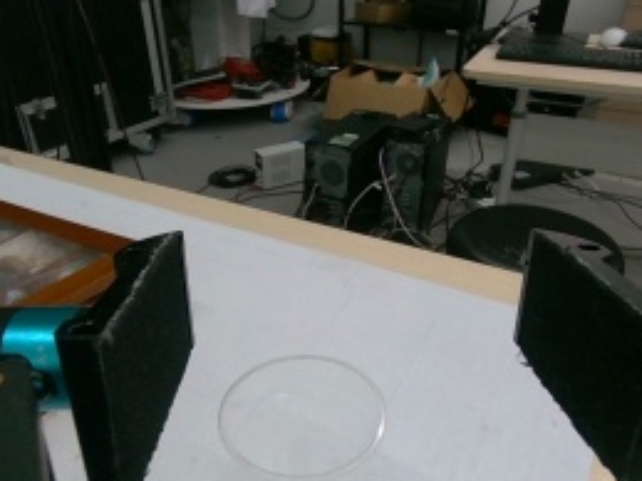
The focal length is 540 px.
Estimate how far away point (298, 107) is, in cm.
322.9
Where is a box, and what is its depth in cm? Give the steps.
Pixel: (365, 90)
Edges: (331, 91), (467, 94)
Apparent size = √((467 - 331)² + (94 - 91)²) = 136 px
Actual size ≈ 67.0 cm
Distance from the camera = focal length × actual size / apparent size = 540 × 67.0 / 136 = 266.0 cm
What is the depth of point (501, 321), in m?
0.426
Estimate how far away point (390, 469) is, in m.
0.313
